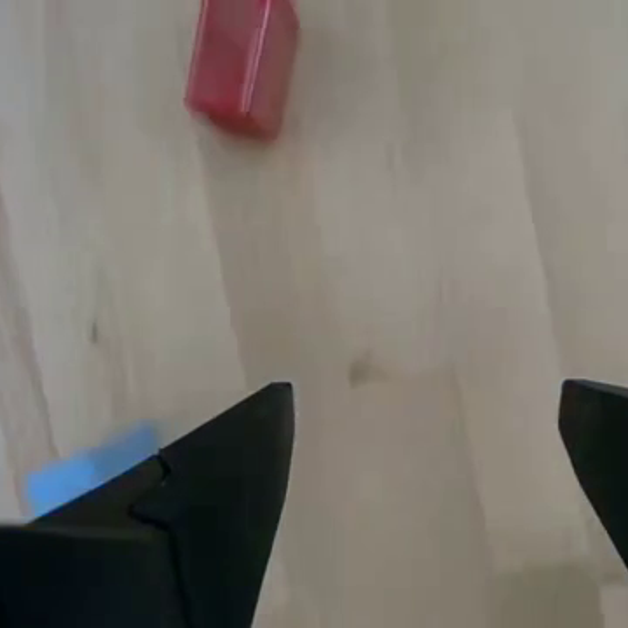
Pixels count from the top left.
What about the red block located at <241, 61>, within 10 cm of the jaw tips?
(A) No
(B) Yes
A
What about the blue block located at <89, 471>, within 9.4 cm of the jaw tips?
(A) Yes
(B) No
B
